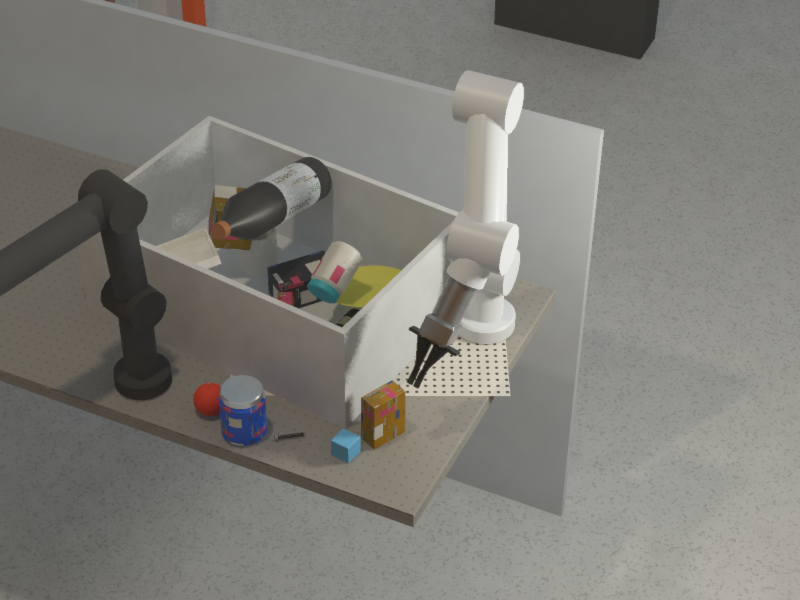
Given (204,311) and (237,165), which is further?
(237,165)

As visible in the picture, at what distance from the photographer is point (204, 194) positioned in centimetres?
334.4

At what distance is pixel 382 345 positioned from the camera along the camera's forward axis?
291.8cm

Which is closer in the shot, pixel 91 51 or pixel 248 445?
pixel 248 445

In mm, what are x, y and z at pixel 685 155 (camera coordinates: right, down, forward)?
(862, -436, 4968)

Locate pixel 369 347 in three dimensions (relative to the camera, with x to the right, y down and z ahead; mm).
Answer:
(-53, 83, 2875)

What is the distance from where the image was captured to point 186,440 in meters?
2.90

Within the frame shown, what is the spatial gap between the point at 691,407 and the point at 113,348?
1.65m

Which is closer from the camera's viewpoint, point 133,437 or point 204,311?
point 204,311

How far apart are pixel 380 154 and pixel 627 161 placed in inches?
66.51

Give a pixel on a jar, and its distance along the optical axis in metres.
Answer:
(242, 410), 2.819 metres

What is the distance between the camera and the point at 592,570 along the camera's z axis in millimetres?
3706

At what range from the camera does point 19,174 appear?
137.64 inches

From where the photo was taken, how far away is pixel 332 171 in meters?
3.15

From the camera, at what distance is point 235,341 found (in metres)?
2.95

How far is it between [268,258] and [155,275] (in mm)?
301

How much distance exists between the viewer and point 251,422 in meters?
2.84

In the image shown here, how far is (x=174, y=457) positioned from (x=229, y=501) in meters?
0.20
